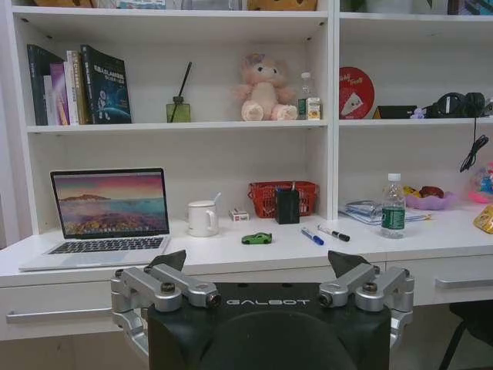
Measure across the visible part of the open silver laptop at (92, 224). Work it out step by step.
Actual size: about 21.7 cm
Endpoints: (90, 170), (95, 266)
Size in the image = sqrt((95 - 90)^2 + (266 - 170)^2) = 96 px
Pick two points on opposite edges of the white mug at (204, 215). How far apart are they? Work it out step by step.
Actual size: about 10.7 cm
Endpoints: (204, 200), (204, 237)
Size in the image = 237 - 200 = 37 px
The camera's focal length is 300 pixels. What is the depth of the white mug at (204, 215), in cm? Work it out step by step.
Distance = focal length * actual size / size in the image = 300 * 10.7 / 37 = 86.8 cm
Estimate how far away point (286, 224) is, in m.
1.01
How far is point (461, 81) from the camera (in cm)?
129.0
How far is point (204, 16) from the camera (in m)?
0.94
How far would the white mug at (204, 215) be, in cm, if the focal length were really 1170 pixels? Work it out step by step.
Distance = focal length * actual size / size in the image = 1170 * 10.7 / 37 = 338.4 cm
